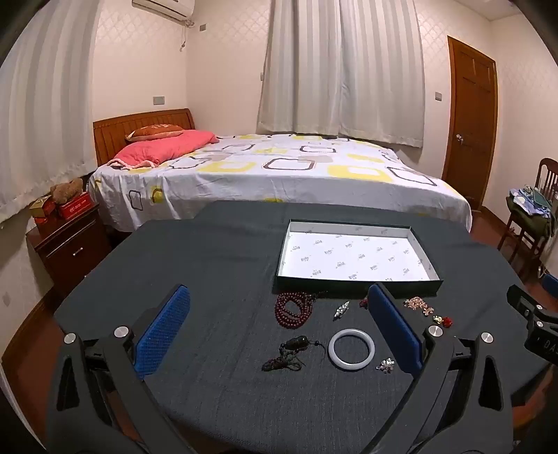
What's farther from the viewpoint: the surface at (x=420, y=101) or the surface at (x=403, y=173)? -> the surface at (x=420, y=101)
What's farther from the viewpoint: the surface at (x=249, y=207) or the surface at (x=260, y=133)? -> the surface at (x=260, y=133)
What's farther from the viewpoint: the surface at (x=288, y=98) or the surface at (x=232, y=295)? -> the surface at (x=288, y=98)
how far is it the surface at (x=403, y=173) to the surface at (x=232, y=295) -> around 90.1 cm
